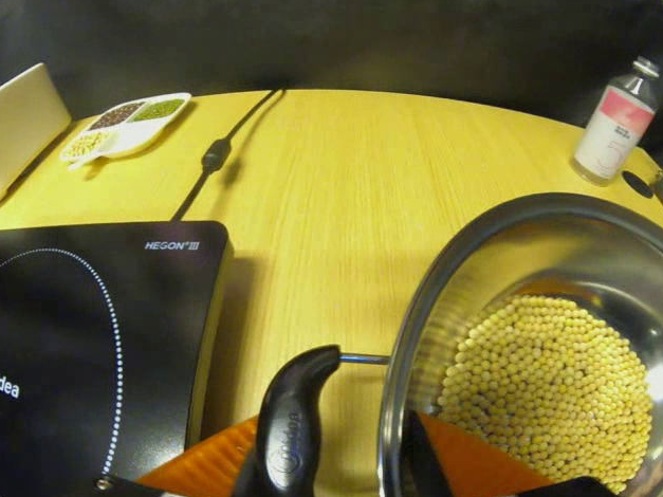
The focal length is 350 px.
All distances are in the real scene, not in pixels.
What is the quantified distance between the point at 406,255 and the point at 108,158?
349 millimetres

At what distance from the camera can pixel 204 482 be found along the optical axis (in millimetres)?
75

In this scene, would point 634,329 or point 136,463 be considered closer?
point 136,463

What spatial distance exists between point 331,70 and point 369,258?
312 millimetres

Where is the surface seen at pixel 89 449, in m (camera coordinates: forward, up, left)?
(0.097, -0.098, 0.113)

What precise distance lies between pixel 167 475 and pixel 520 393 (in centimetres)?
17.6

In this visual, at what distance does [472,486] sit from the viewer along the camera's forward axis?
6.9cm

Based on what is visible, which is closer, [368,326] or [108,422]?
[108,422]

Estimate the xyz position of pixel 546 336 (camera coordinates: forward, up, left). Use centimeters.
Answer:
(16.9, -5.8, -13.0)

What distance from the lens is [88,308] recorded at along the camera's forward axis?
0.470 feet

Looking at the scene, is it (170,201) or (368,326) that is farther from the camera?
(170,201)

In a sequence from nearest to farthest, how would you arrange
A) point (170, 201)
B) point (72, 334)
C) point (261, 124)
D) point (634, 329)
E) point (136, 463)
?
point (136, 463) → point (72, 334) → point (634, 329) → point (170, 201) → point (261, 124)

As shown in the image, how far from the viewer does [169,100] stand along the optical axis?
1.243 feet

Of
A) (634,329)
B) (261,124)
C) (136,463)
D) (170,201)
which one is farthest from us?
(261,124)

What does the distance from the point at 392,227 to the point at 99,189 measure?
0.288m

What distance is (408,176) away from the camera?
282mm

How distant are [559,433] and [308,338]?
165mm

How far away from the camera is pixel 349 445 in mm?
150

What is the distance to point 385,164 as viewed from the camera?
29.3cm

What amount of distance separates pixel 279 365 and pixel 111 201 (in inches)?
9.39

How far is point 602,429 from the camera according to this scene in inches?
4.94

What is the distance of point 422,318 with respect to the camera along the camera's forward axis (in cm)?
12.1

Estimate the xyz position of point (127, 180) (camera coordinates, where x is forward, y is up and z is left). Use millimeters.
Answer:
(289, 82, 203)
